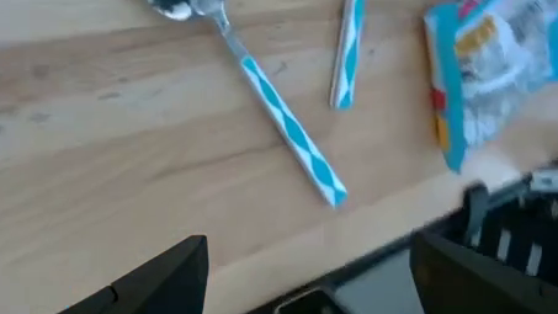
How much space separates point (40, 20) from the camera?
0.510 feet

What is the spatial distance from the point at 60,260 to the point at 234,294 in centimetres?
10.7

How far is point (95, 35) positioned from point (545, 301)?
175 mm

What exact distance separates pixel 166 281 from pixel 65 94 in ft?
0.411

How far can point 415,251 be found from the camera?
10.5cm

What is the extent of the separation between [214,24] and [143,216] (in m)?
0.102

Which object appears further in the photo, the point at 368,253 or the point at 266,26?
the point at 368,253

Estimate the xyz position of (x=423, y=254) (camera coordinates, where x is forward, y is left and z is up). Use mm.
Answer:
(100, -36, -25)

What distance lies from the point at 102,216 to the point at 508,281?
0.568ft

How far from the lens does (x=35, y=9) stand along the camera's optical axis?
0.503ft

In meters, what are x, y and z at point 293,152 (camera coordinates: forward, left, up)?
(0.243, -0.009, 0.003)

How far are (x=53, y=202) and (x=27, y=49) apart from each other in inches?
2.60

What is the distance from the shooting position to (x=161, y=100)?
0.624ft

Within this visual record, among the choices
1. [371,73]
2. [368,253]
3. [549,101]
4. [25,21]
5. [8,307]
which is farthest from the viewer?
[549,101]

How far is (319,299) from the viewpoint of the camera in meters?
0.267

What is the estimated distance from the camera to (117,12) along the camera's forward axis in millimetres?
170

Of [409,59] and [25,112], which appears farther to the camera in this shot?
[409,59]

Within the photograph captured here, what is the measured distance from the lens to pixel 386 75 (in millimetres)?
266

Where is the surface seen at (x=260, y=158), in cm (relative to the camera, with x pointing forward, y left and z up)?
(23.1, 1.1, -0.1)

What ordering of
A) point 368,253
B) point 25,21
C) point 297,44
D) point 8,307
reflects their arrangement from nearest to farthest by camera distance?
point 25,21
point 8,307
point 297,44
point 368,253

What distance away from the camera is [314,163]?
0.789 feet

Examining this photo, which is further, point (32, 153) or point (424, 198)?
point (424, 198)

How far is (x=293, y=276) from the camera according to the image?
0.274 m
